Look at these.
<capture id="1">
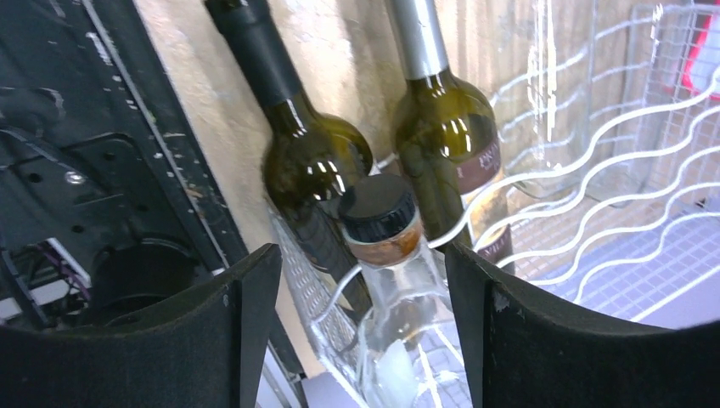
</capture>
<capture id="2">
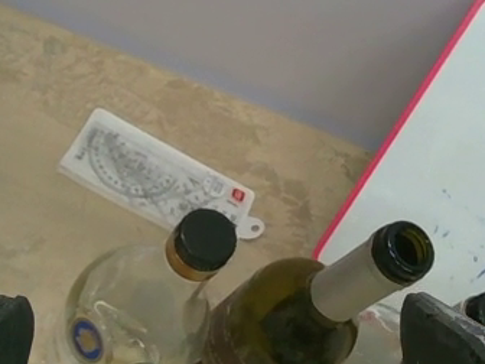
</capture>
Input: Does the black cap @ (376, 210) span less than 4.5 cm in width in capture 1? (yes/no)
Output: yes
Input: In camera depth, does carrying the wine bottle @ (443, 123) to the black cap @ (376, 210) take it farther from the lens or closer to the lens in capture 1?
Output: closer
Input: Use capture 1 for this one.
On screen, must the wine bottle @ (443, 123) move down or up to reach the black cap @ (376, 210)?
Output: down
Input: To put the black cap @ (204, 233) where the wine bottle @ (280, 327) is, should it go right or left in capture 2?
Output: right
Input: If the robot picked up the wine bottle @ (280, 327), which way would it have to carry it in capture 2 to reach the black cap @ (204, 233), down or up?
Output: up
